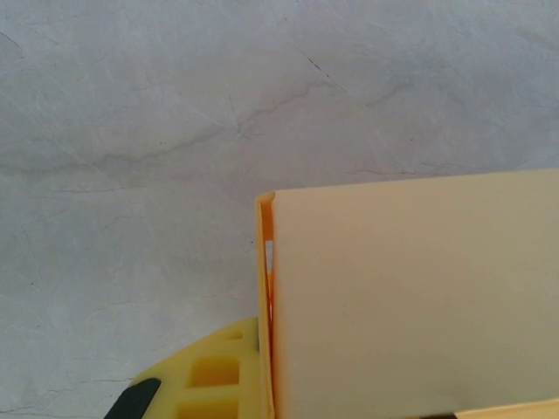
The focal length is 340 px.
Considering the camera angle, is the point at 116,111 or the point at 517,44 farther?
the point at 517,44

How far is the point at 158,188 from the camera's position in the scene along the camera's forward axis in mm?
177

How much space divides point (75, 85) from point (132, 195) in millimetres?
66

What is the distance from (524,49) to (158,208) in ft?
0.97

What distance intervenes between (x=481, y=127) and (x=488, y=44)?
7.2 centimetres

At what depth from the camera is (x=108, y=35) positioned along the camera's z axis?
18.7 cm

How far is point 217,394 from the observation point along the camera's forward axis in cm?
5.7

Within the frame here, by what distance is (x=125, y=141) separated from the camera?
0.18 metres

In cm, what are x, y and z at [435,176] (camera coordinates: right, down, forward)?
(10.3, -2.2, 21.9)

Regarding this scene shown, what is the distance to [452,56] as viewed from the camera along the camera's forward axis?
245 mm

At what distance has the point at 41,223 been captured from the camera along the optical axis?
16.1cm

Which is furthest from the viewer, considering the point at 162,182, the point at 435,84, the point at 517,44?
the point at 517,44

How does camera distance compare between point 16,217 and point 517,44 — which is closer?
point 16,217

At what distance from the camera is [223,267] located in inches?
6.96

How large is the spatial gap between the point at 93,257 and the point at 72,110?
0.08m

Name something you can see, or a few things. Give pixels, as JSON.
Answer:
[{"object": "paper box", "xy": [410, 297]}]

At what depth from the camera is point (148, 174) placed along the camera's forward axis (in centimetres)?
17.7

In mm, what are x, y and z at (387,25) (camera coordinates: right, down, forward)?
(78, -128, 236)
